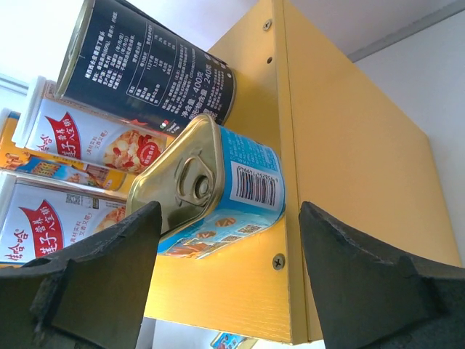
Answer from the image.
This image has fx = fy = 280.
Lateral shift needed to align the end effector with the steel can at (215,181) in cm?
0.7cm left, roughly.
which one closer to gripper, the dark can at (128,67) or the tin at (44,218)?
The answer is the dark can.
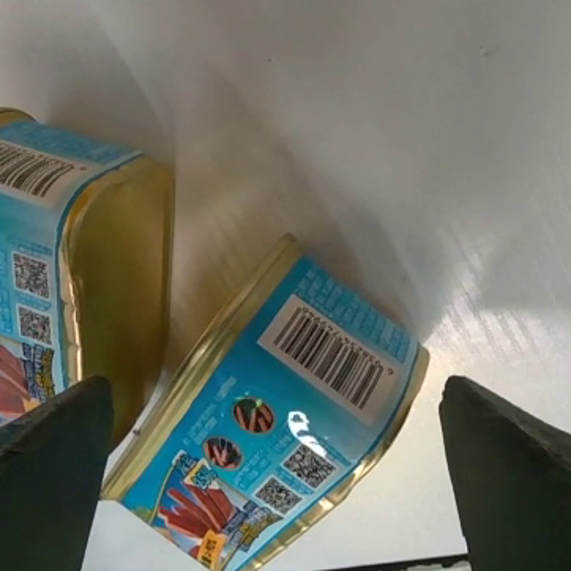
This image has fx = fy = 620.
Lateral shift needed to align the end effector with the steel can at (297,387) in cm?
0.5cm right, roughly.
